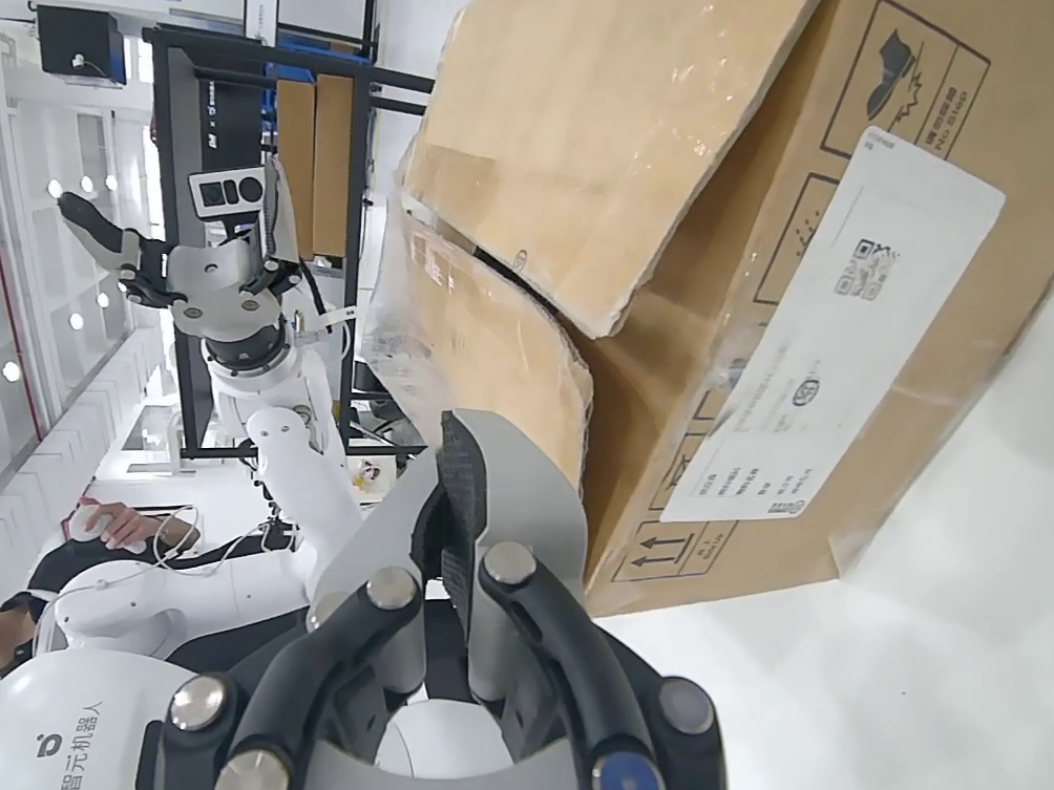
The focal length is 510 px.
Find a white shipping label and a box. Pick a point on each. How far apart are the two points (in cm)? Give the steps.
White shipping label: at (905, 222), depth ~ 13.7 cm
Box: at (794, 142), depth ~ 11.5 cm
Offset in the image plane ~ 4.8 cm
Depth offset = 13.7 - 11.5 = 2.2 cm
Distance = sqrt(offset in the image plane**2 + depth offset**2) = sqrt(4.8**2 + 2.2**2) = 5.3 cm
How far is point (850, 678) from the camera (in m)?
0.257
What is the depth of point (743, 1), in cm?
12.0
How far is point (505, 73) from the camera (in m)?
0.243
